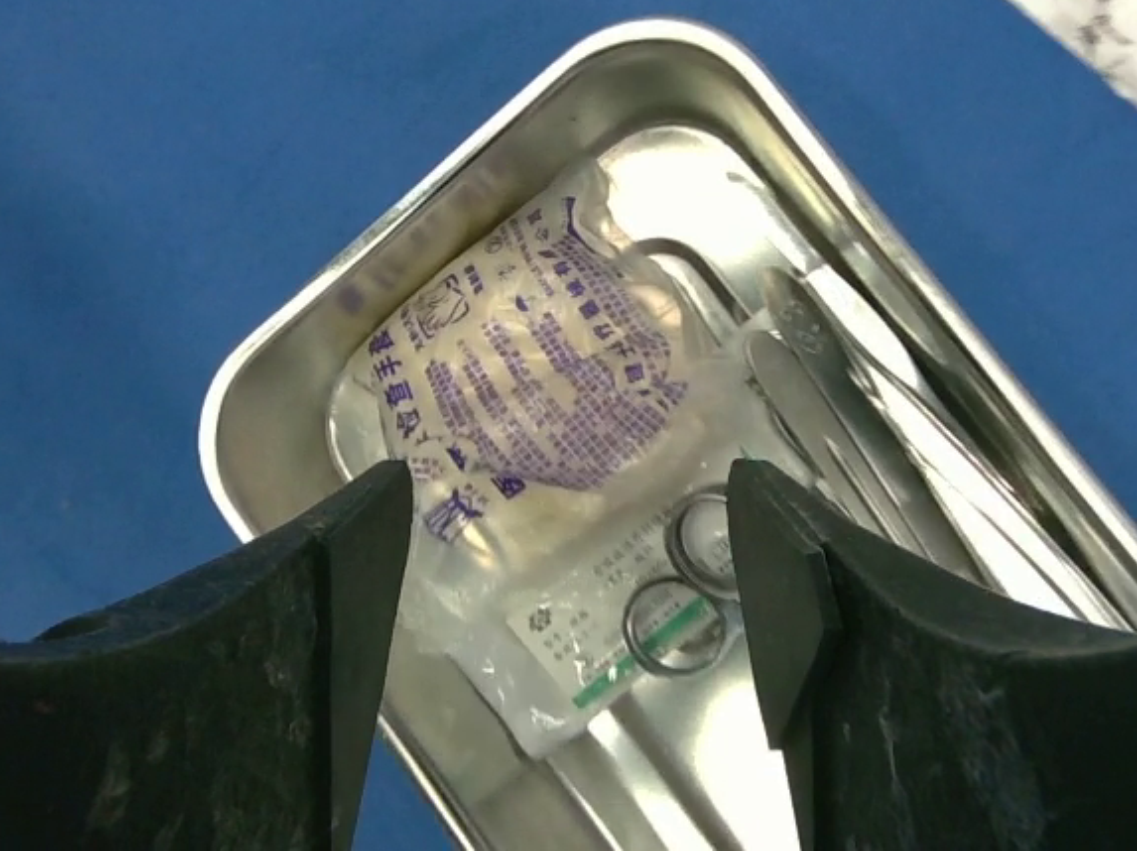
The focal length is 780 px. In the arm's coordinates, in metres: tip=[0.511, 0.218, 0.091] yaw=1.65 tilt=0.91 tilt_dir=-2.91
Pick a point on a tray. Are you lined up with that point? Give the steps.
Tray: at (727, 191)
Where the gripper would land, going straight down: (599, 459)
Offset right in the image ≈ 0.029 m
Offset up in the image ≈ 0.067 m
Image right, in the arm's axes = (cos(yaw), sin(yaw)) = (cos(1.65), sin(1.65)) = (-0.079, 0.997)
Image up, in the arm's axes = (-sin(yaw), cos(yaw)) = (-0.997, -0.079)
Move = offset right · image right + offset up · image up = 0.029 · (-0.079, 0.997) + 0.067 · (-0.997, -0.079) = (-0.069, 0.024) m
Target = tip + move = (0.511, 0.218) + (-0.069, 0.024) = (0.442, 0.242) m
Length of the move = √((-0.069)² + 0.024²) = 0.073 m
Lined up (within 0.02 m)? 0.073 ≥ 0.02, so no
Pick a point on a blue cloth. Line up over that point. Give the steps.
Blue cloth: at (211, 82)
Where the gripper would land, going straight down: (599, 459)
Offset right in the image ≈ -0.122 m
Offset up in the image ≈ 0.108 m
Image right, in the arm's axes = (cos(yaw), sin(yaw)) = (cos(1.65), sin(1.65)) = (-0.079, 0.997)
Image up, in the arm's axes = (-sin(yaw), cos(yaw)) = (-0.997, -0.079)
Move = offset right · image right + offset up · image up = -0.122 · (-0.079, 0.997) + 0.108 · (-0.997, -0.079) = (-0.098, -0.130) m
Target = tip + move = (0.511, 0.218) + (-0.098, -0.130) = (0.413, 0.088) m
Length of the move = √((-0.098)² + (-0.130)²) = 0.163 m
Lined up to begin with (within 0.02 m)? 0.163 ≥ 0.02, so no
